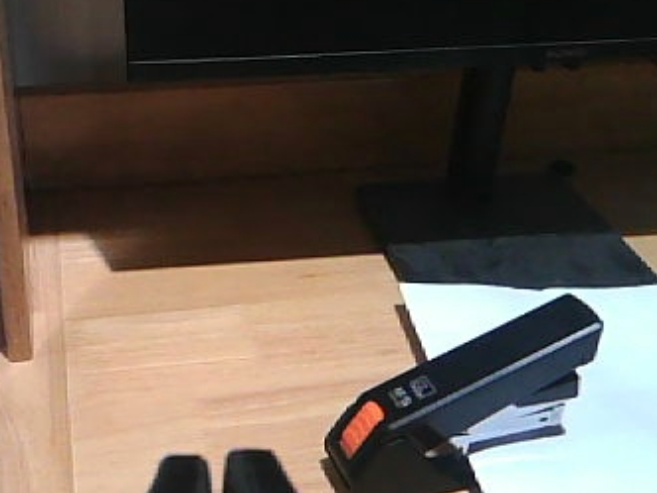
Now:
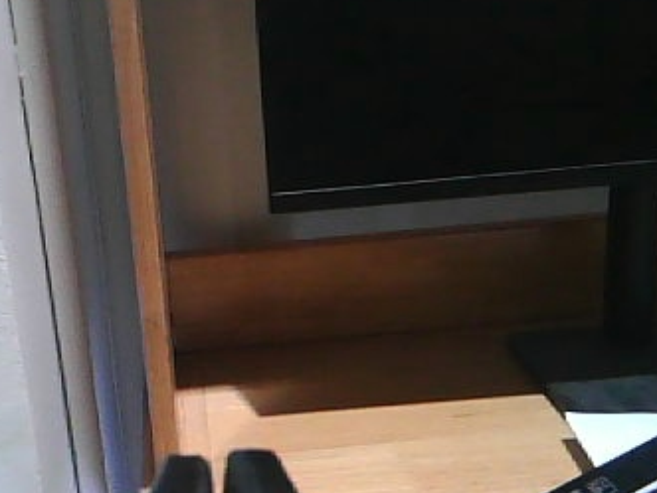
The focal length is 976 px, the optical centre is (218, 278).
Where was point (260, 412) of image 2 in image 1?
[113, 267]
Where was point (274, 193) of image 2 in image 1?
[131, 57]
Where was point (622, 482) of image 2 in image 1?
[440, 383]
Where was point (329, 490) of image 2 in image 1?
[176, 356]
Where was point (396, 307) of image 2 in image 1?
[252, 153]
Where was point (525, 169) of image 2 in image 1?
[386, 49]
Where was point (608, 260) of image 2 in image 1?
[457, 122]
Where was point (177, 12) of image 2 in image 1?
out of view
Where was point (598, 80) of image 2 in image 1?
out of view
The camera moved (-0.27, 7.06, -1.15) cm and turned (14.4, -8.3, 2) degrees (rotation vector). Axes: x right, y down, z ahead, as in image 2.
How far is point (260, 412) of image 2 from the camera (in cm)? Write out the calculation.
Same point in image 1: (113, 267)
Lens distortion: small
Corrected for the turn = (113, 267) rotated by (-14.4, 8.3, -2) degrees = (259, 518)
Disparity in y = 518 − 412 = 106 px
Pixels from centre = 518 − 278 = 240 px
Depth = (focal length × move down − pixels from centre × move ahead) / disparity = (976 × 7.06 − 240 × (-1.15)) / 106 = (6890.56 − (-276)) / 106 = 7166.56 / 106 = 67.6 cm
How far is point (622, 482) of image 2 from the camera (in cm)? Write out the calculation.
Same point in image 1: (440, 383)
Lens distortion: small
Corrected for the turn = (440, 383) rotated by (-14.4, 8.3, -2) degrees = (624, 644)
Disparity in y = 644 − 482 = 162 px
Pixels from centre = 644 − 278 = 366 px
Depth = (focal length × move down − pixels from centre × move ahead) / disparity = (976 × 7.06 − 366 × (-1.15)) / 162 = (6890.56 − (-420.9)) / 162 = 7311.46 / 162 = 45.1 cm
